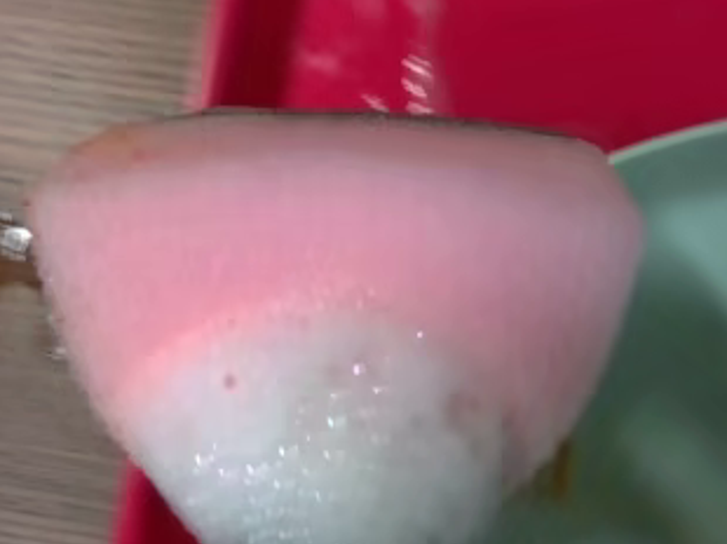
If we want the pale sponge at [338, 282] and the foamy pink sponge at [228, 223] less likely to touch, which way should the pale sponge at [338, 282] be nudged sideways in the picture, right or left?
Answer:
Right
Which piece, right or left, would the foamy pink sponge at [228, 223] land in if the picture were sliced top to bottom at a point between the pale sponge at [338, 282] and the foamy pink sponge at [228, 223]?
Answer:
Left
